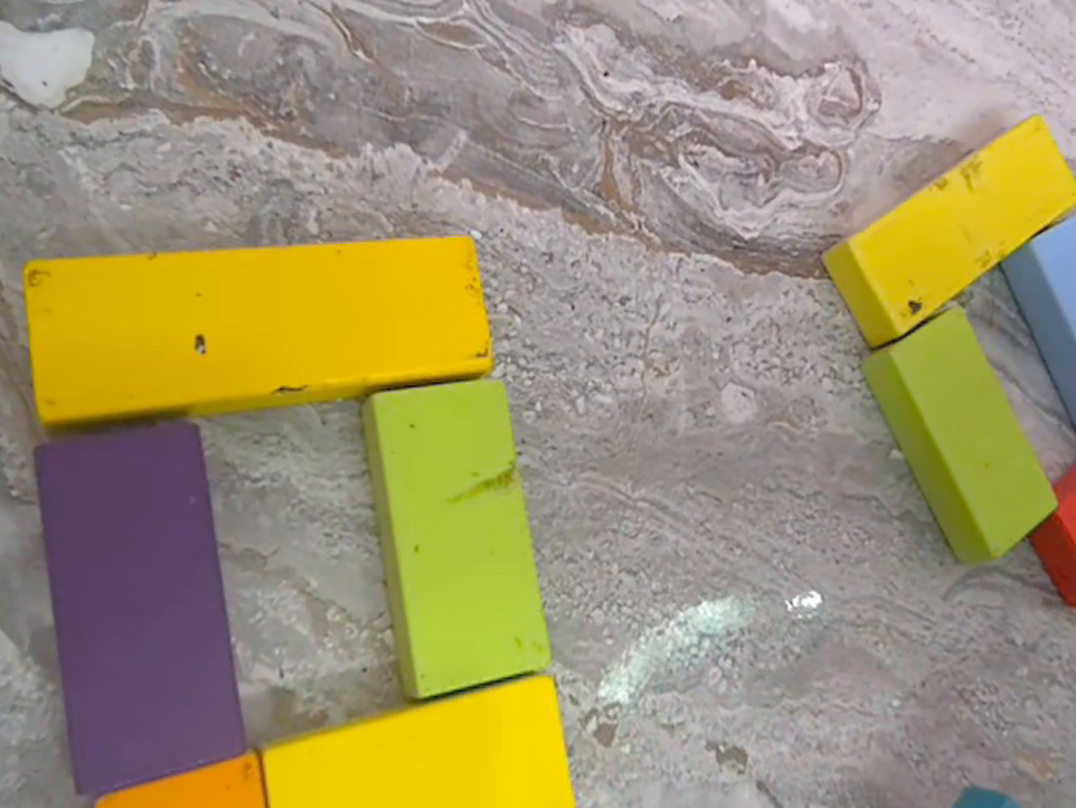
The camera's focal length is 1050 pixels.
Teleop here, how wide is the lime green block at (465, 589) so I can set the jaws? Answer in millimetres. 30
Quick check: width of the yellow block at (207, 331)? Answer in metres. 0.031
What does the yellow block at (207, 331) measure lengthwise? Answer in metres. 0.089
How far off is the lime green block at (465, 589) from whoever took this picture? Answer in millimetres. 220
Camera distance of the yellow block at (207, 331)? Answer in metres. 0.209
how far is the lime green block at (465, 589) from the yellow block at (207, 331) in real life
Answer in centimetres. 7.2
